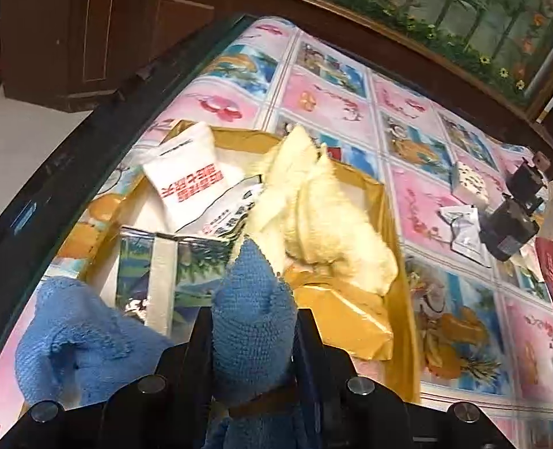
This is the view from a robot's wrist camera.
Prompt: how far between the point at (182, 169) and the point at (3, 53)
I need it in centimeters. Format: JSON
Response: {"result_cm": 165.3}

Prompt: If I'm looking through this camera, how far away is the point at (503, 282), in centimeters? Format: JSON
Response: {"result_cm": 35.4}

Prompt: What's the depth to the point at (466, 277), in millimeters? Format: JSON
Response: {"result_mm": 334}

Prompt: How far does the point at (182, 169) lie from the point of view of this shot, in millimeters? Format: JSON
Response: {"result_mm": 240}

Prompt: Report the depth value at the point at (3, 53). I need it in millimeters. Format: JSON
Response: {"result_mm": 1125}

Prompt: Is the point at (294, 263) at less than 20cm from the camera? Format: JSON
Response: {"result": false}

